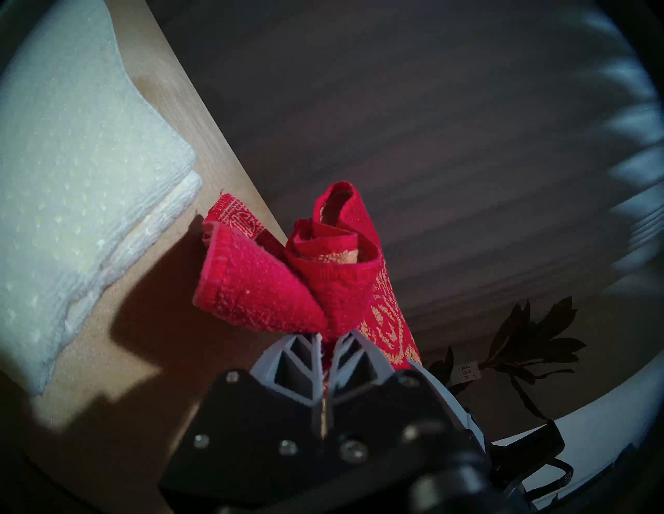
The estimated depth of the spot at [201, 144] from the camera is 0.253 meters.
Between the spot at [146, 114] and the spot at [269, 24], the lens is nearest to the spot at [146, 114].
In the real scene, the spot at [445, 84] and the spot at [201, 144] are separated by 0.759 meters, point to point.
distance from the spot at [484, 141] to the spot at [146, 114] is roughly 0.934 meters
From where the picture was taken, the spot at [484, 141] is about 0.764 meters away.
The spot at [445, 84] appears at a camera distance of 0.681 meters.
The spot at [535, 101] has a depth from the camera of 0.679 meters.
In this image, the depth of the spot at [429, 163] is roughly 0.816 meters.
